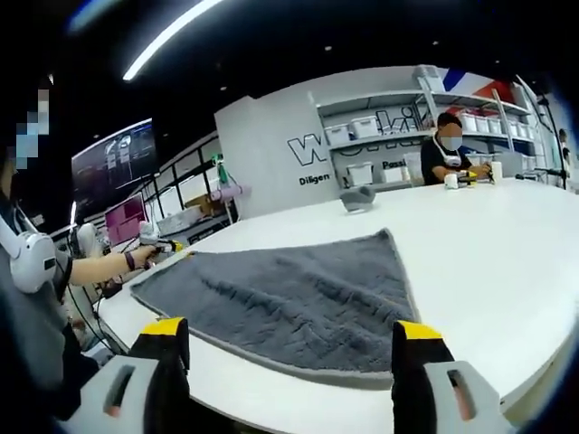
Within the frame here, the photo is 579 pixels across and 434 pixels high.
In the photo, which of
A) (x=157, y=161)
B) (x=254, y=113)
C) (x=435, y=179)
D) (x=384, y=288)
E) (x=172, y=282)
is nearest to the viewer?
(x=384, y=288)

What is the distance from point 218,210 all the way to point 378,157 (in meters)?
2.542

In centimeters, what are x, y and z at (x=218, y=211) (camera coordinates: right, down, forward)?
(-114.6, -33.6, 284.6)

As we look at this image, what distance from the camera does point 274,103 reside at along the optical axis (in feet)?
8.300

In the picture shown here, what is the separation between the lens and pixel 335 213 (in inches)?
31.24

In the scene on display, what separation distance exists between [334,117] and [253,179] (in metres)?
1.547

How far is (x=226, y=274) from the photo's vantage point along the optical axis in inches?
15.82

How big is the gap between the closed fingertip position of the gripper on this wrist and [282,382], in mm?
86

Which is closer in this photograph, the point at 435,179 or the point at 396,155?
the point at 435,179

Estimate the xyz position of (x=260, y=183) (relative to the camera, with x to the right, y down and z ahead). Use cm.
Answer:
(-48.5, -75.2, 287.3)

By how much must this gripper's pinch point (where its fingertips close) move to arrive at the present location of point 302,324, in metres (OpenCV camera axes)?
(0.001, 0.044, 0.063)

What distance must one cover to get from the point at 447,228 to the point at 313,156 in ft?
8.494

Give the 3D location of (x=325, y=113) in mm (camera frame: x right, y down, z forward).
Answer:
(452, -1591, 2168)

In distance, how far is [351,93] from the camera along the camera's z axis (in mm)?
2177

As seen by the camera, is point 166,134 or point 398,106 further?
point 166,134

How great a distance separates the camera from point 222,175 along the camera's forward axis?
2538 mm

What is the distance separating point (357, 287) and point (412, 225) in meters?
0.308

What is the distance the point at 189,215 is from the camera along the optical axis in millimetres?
2443

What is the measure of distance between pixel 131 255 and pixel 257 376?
555 mm

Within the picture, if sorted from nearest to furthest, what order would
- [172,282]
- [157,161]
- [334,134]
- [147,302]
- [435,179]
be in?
[147,302] → [172,282] → [157,161] → [435,179] → [334,134]

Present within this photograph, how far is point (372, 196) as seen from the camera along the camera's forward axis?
682 millimetres

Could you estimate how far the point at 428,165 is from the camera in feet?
3.392

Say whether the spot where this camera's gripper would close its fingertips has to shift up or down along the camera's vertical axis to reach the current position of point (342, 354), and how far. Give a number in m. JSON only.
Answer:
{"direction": "down", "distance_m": 0.054}

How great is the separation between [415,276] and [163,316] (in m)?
0.449

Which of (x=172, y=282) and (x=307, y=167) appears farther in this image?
(x=307, y=167)

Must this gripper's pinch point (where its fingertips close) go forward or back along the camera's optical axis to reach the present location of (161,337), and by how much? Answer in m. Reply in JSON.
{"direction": "back", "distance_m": 0.057}

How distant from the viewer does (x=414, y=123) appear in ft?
6.666
